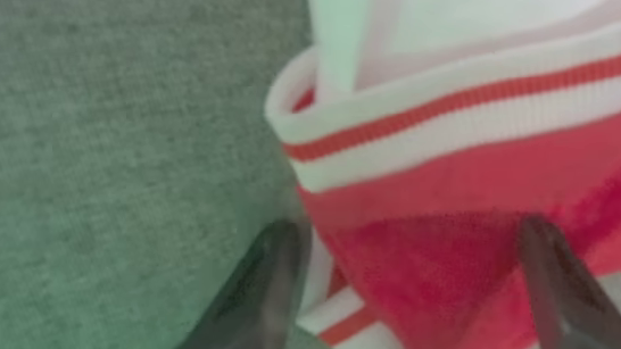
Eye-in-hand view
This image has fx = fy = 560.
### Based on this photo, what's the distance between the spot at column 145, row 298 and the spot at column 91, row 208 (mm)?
17 millimeters

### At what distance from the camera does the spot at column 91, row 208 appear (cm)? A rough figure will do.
9 centimeters

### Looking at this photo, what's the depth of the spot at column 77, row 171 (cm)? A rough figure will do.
9 centimeters

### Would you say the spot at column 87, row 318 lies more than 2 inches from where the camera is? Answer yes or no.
yes

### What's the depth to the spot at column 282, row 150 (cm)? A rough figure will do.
9 centimeters

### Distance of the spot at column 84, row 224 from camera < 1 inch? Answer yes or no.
no

